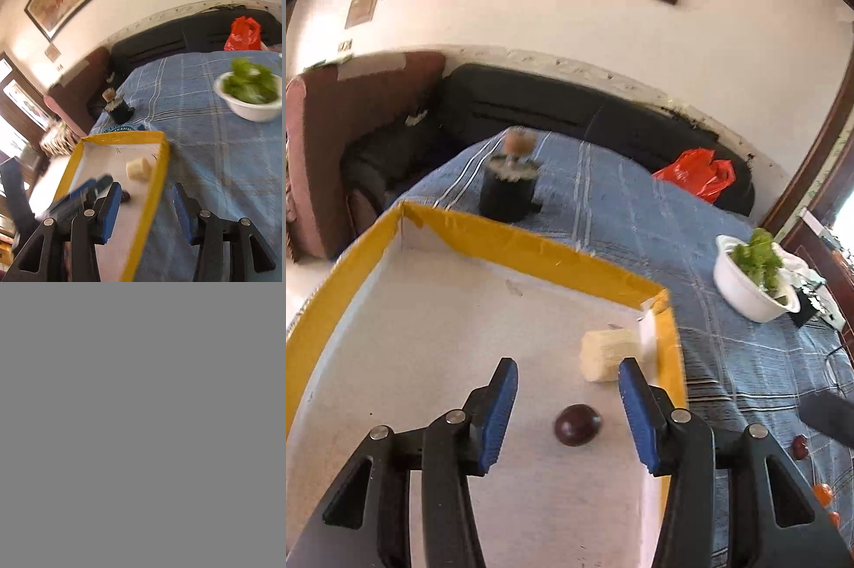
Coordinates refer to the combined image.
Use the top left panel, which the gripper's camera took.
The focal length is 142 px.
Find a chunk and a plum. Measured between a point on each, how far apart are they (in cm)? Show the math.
Chunk: pixel (138, 168), depth ≈ 22.3 cm
Plum: pixel (126, 196), depth ≈ 23.0 cm
Offset in the image plane ≈ 5.5 cm
Depth offset = 23.0 - 22.3 = 0.7 cm
Total distance = sqrt(offset in the image plane^2 + depth offset^2) = sqrt(5.5^2 + 0.7^2) = 5.5 cm
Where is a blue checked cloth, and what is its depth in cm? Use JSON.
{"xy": [228, 162], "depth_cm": 18.8}
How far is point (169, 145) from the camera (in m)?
0.246
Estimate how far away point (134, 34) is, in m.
1.162
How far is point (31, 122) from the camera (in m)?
2.213
